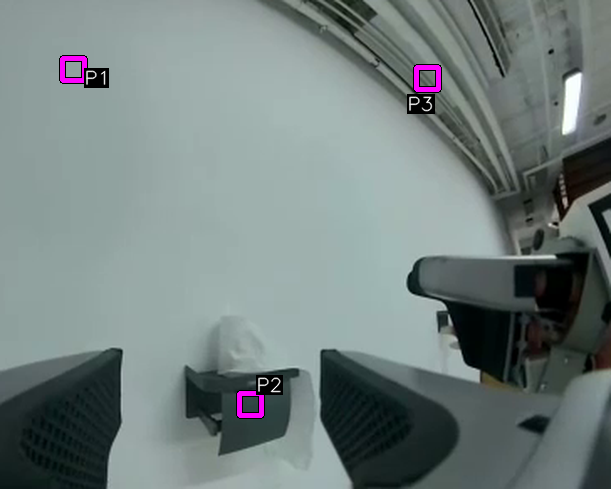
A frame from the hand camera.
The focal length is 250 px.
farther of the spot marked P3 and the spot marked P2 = spot marked P3
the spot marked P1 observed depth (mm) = 300
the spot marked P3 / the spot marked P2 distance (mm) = 2112
